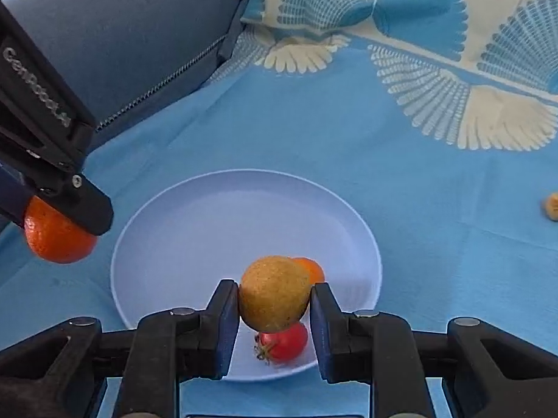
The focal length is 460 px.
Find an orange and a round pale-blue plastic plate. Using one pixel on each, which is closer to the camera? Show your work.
Orange: pixel (55, 238), depth ≈ 19.2 cm
Round pale-blue plastic plate: pixel (201, 232), depth ≈ 35.8 cm
Compare the depths: 19.2 < 35.8
Closer to the camera: orange
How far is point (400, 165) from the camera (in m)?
0.435
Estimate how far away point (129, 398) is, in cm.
6.4
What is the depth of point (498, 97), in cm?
50.6
